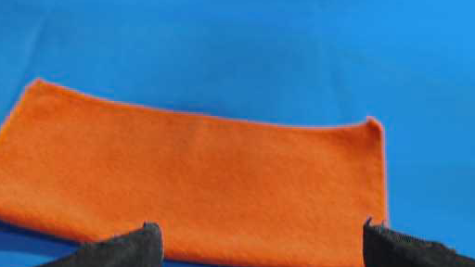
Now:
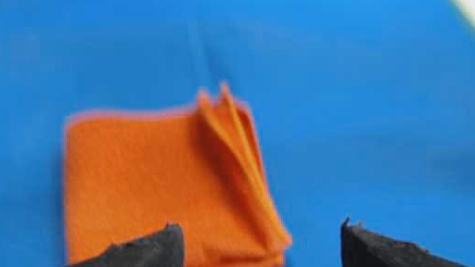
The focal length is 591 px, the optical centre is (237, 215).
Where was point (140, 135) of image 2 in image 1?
[257, 130]
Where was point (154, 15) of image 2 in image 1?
[282, 32]
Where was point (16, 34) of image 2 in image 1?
[152, 25]
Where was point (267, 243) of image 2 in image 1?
hidden
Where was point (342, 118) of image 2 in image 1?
[453, 154]
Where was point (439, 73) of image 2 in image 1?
out of view
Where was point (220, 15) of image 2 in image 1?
[344, 43]
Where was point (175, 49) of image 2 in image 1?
[298, 64]
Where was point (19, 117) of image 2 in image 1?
[144, 94]
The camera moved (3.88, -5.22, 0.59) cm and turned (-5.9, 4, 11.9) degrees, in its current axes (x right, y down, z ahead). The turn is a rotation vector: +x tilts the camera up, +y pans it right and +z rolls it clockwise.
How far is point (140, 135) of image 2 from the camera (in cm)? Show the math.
In image 1: (257, 130)
Lens distortion: small
Corrected for the turn = (257, 130) rotated by (5.9, -4, -11.9) degrees = (191, 69)
Parallax in y = 69 - 135 = -66 px
Pixels from centre = 69 - 215 = -146 px
Depth = (focal length * move down - pixels from centre * move ahead) / parallax = (591 * (-5.22) - (-146) * 0.59) / (-66) = (-3085.02 - (-86.14)) / (-66) = -2998.88 / (-66) = 45.4 cm
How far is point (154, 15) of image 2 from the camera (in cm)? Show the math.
In image 1: (282, 32)
Lens distortion: small
Corrected for the turn = (282, 32) rotated by (5.9, -4, -11.9) degrees = (195, -38)
Parallax in y = -38 - 15 = -53 px
Pixels from centre = -38 - 215 = -253 px
Depth = (focal length * move down - pixels from centre * move ahead) / parallax = (591 * (-5.22) - (-253) * 0.59) / (-53) = (-3085.02 - (-149.27)) / (-53) = -2935.75 / (-53) = 55.4 cm
